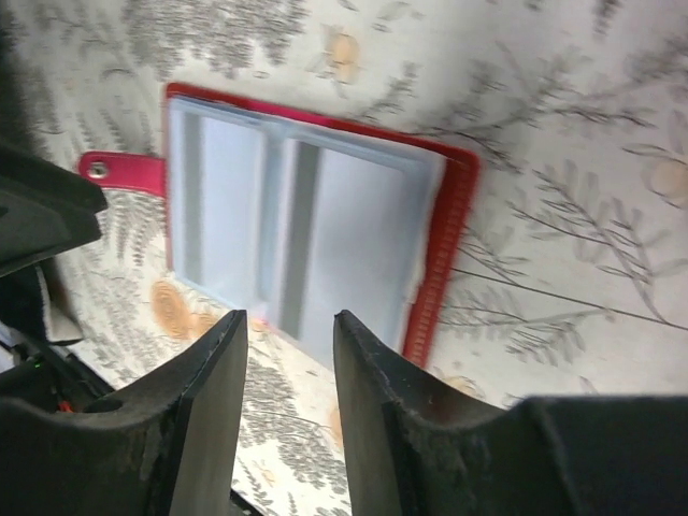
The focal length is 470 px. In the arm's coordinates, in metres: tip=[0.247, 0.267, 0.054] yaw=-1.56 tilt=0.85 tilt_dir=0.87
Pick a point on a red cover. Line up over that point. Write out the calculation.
Red cover: pixel (140, 172)
Where the gripper would land: (359, 282)
Offset right in the picture ≈ -0.141 m
Offset up in the picture ≈ 0.028 m
Picture right, in the arm's axes = (cos(yaw), sin(yaw)) = (cos(-1.56), sin(-1.56)) = (0.011, -1.000)
Picture up, in the arm's axes = (-sin(yaw), cos(yaw)) = (1.000, 0.011)
Move = offset right × picture right + offset up × picture up = -0.141 × (0.011, -1.000) + 0.028 × (1.000, 0.011) = (0.026, 0.141) m
Target = tip + move = (0.247, 0.267) + (0.026, 0.141) = (0.273, 0.408) m
Length of the move = √(0.026² + 0.141²) = 0.143 m
Lined up before the move (within 0.02 m)? 0.143 ≥ 0.02, so no
